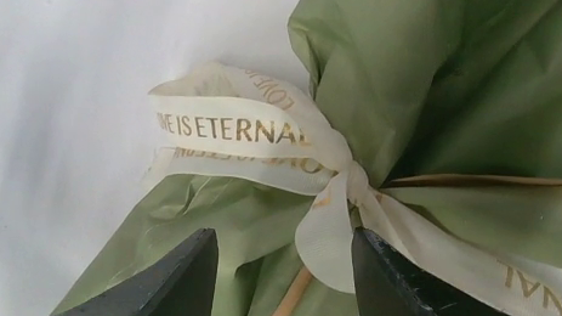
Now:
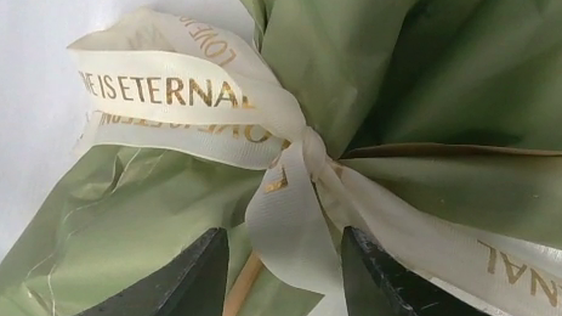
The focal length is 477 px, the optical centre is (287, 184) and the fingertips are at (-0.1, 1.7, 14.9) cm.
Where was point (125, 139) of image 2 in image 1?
[198, 169]
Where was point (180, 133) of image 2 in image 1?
[245, 164]
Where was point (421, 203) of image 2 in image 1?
[448, 226]
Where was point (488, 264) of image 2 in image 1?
[505, 279]
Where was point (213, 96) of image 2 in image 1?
[275, 134]
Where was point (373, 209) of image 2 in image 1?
[406, 230]
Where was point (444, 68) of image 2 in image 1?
[466, 117]
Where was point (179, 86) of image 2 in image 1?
[247, 126]
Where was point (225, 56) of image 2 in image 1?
[284, 103]
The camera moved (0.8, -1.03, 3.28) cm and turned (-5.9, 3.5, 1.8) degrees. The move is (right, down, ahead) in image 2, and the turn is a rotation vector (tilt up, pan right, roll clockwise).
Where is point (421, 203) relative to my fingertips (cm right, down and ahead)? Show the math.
Match in image 1: (448, 226)
Lens distortion: small
Without the rotation = (448, 226) rotated by (5.9, -3.5, -1.8) degrees = (416, 172)
Shift in y = 172 − 203 = -31 px
Pixels from centre = 172 − 184 = -12 px
Depth = (focal length × move down − pixels from centre × move ahead) ÷ shift = (477 × (-1.03) − (-12) × 3.28) ÷ (-31) = (-491.31 − (-39.36)) ÷ (-31) = -451.95 ÷ (-31) = 14.6 cm
Right of the camera = (x − centre x) × depth ÷ focal length = (421 − 287) × 14.6 ÷ 477 = 4.1 cm
Down from the camera = (y − centre y) × depth ÷ focal length = (203 − 184) × 14.6 ÷ 477 = 0.6 cm
From the fingertips = (right, down, depth) − fingertips = (4.1, 0.6, 14.6) − (-0.1, 1.7, 14.9) = (4.2, -1.1, -0.3) cm
Would closing now pinch that exact spot? maybe
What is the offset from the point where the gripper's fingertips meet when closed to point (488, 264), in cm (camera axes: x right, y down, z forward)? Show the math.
Match in image 1: (505, 279)
Lens distortion: small
Without the rotation = (505, 279) rotated by (5.9, -3.5, -1.8) degrees = (470, 221)
Shift in y = 221 − 264 = -43 px
Pixels from centre = 221 − 184 = 37 px
Depth = (focal length × move down − pixels from centre × move ahead) ÷ shift = (477 × (-1.03) − 37 × 3.28) ÷ (-43) = (-491.31 − 121.36) ÷ (-43) = -612.67 ÷ (-43) = 14.2 cm
Right of the camera = (x − centre x) × depth ÷ focal length = (488 − 287) × 14.2 ÷ 477 = 6.0 cm
Down from the camera = (y − centre y) × depth ÷ focal length = (264 − 184) × 14.2 ÷ 477 = 2.4 cm
From the fingertips = (right, down, depth) − fingertips = (6.0, 2.4, 14.2) − (-0.1, 1.7, 14.9) = (6.1, 0.7, -0.7) cm
Would closing now pinch that exact spot? no
